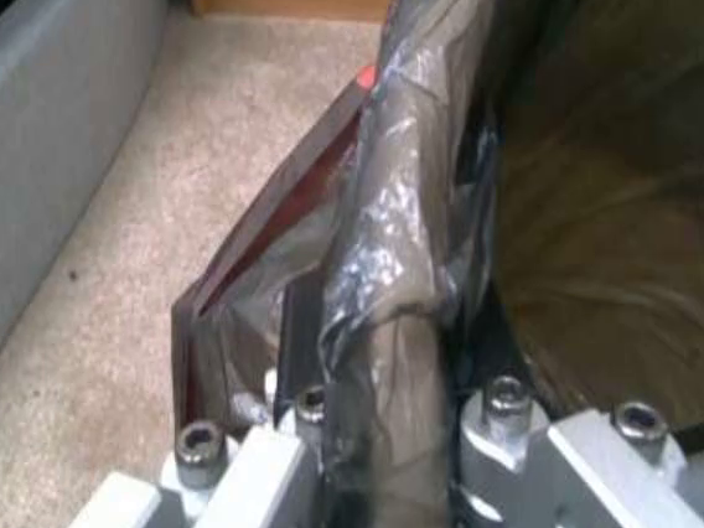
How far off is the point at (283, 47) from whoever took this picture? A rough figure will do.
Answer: About 0.93m.
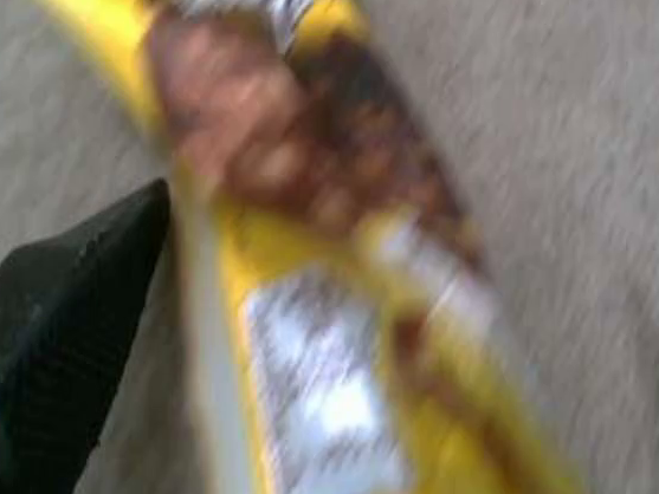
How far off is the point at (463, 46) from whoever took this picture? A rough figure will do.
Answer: About 0.14m.
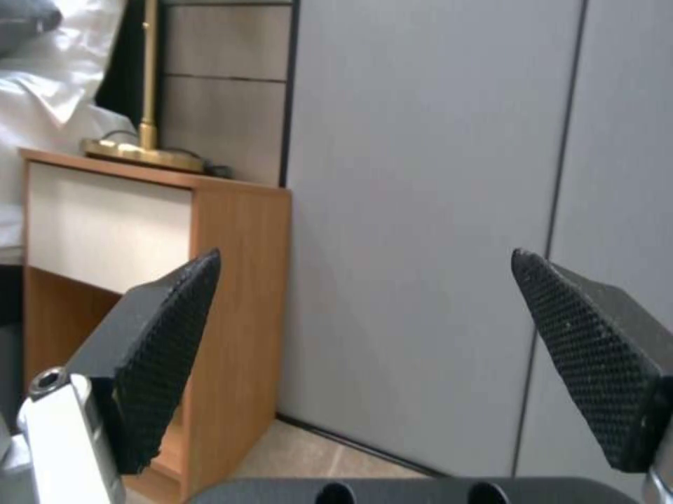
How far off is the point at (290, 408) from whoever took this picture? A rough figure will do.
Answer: About 0.88m.
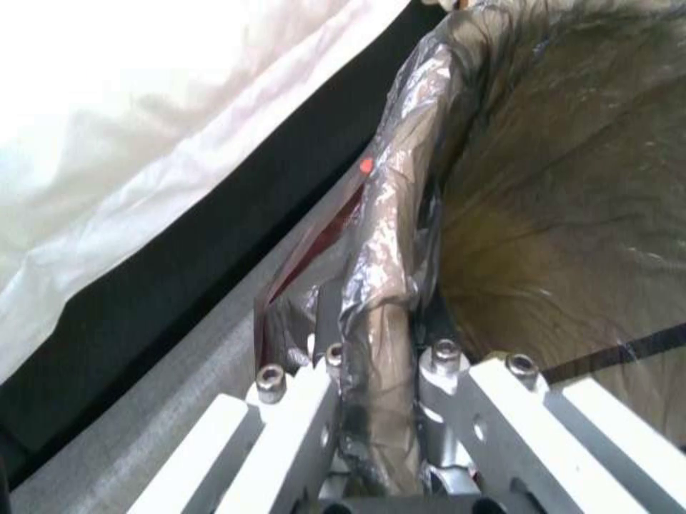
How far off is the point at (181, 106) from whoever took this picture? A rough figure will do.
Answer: About 0.20m.
